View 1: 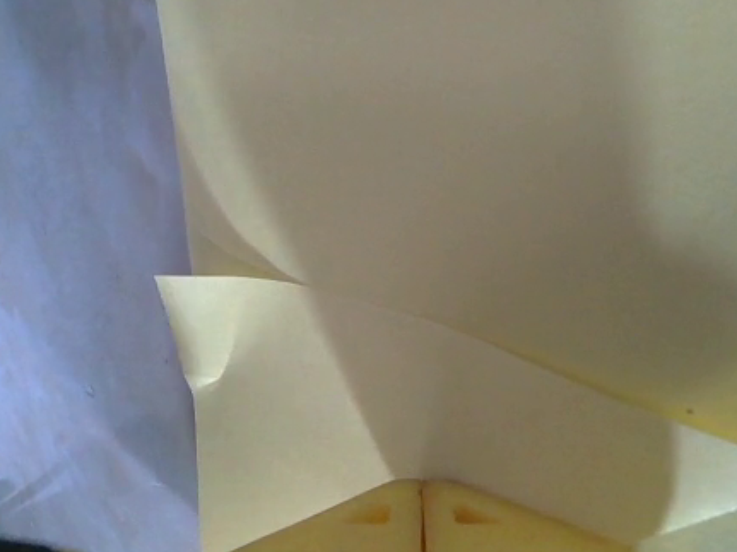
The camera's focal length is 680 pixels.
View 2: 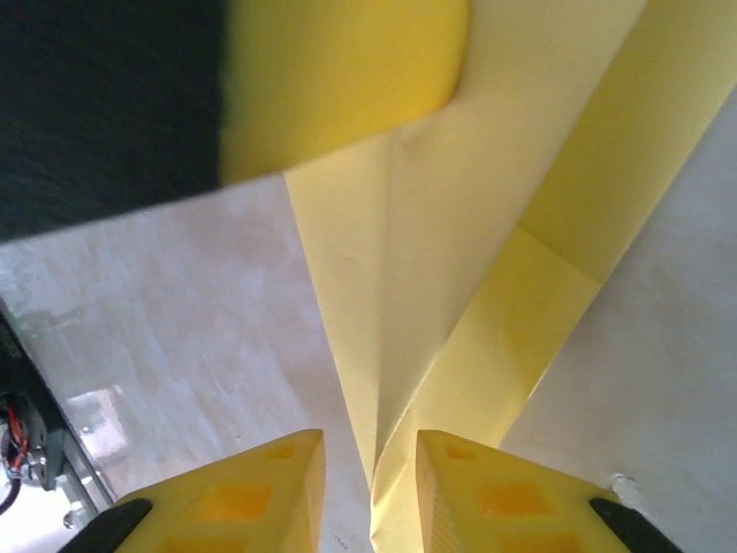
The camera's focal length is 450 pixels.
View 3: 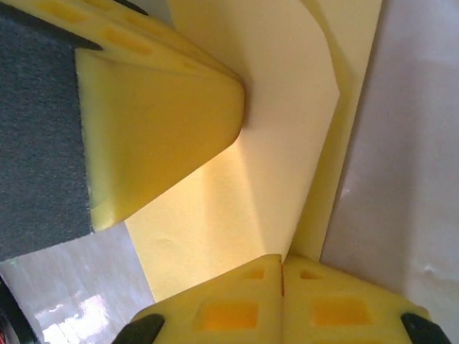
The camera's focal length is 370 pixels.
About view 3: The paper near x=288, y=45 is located 5.6 cm from the end effector's fingertips.
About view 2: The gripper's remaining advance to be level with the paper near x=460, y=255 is 1.7 cm.
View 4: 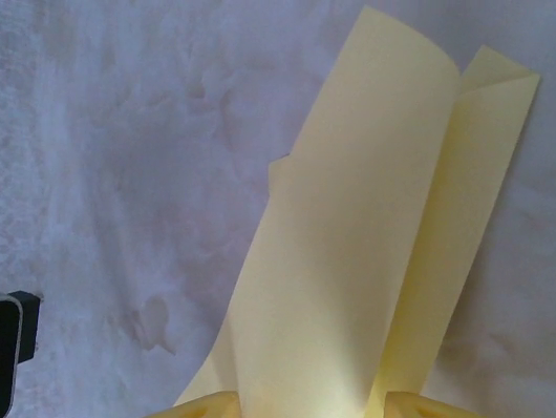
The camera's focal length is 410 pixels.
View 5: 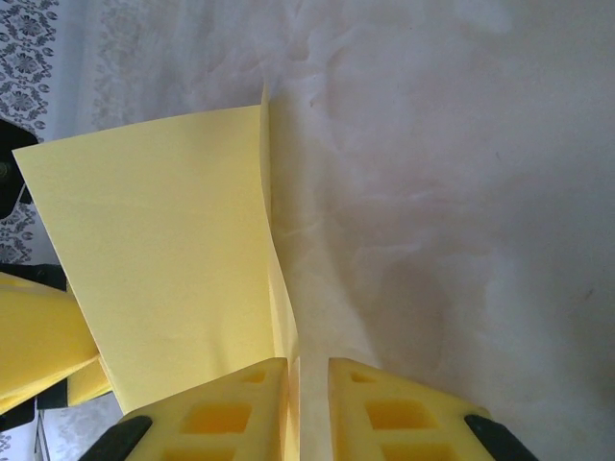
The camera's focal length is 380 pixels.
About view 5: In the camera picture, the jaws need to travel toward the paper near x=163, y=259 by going up.
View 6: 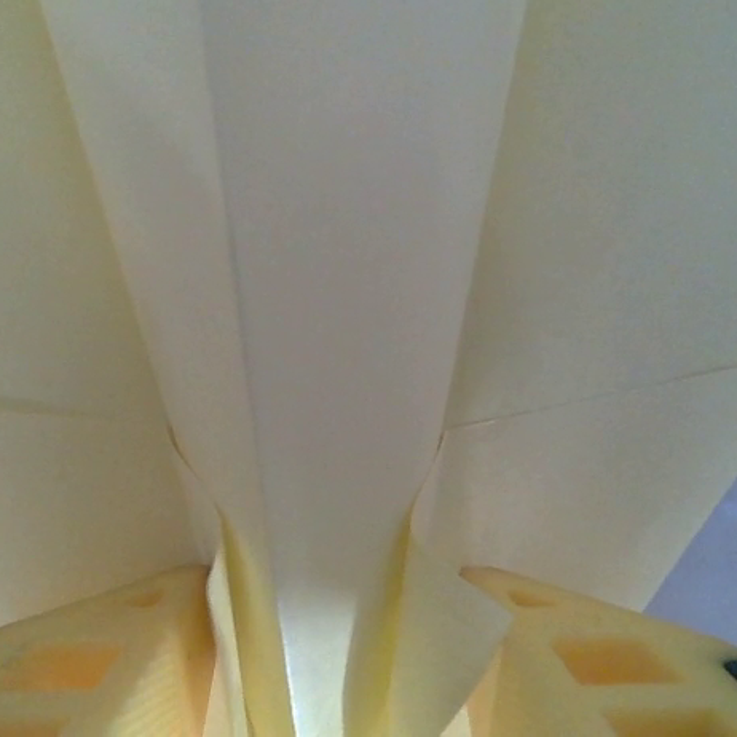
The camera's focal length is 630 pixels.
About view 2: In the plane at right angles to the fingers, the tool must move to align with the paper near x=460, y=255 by 1.8 cm to the right and 3.7 cm up.
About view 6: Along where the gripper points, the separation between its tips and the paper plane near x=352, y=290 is 0.9 cm.
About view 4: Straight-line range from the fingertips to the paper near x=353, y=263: 3.7 cm.
